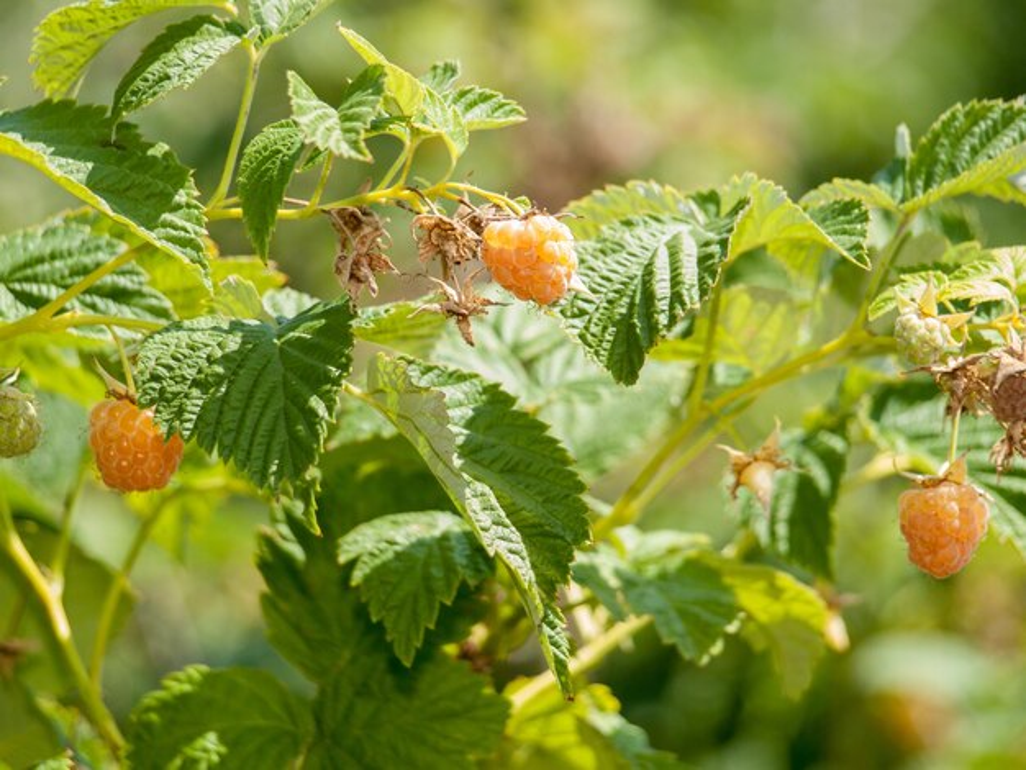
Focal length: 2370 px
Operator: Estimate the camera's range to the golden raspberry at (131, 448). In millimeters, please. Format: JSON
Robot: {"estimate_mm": 442}
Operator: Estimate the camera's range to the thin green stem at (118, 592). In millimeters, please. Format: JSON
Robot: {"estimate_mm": 539}
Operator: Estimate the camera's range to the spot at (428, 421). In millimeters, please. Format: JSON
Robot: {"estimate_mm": 442}
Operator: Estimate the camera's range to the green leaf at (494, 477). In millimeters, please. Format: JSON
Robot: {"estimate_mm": 445}
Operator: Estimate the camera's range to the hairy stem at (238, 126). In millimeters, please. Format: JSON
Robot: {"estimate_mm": 435}
